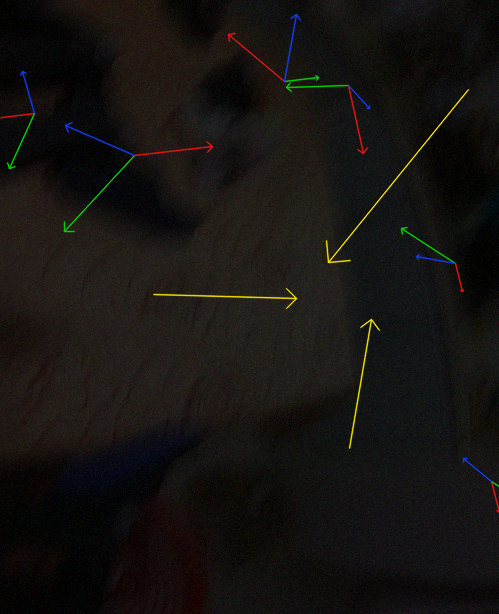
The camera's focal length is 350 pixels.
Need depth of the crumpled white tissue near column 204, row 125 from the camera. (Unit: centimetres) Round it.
31
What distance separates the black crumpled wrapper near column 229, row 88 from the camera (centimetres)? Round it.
32
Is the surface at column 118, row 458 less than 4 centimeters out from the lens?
No
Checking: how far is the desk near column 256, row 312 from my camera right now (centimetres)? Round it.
35
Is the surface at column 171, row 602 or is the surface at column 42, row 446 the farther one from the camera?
surface at column 171, row 602
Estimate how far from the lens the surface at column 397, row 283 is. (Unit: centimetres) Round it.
95
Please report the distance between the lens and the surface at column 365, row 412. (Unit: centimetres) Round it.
103
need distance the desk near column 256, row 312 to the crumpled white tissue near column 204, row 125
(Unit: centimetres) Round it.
20
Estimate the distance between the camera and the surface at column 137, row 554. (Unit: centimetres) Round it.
26
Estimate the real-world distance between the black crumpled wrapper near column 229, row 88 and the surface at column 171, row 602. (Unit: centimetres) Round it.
51
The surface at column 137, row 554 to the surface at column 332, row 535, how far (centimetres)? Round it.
77
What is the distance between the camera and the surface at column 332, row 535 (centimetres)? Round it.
81
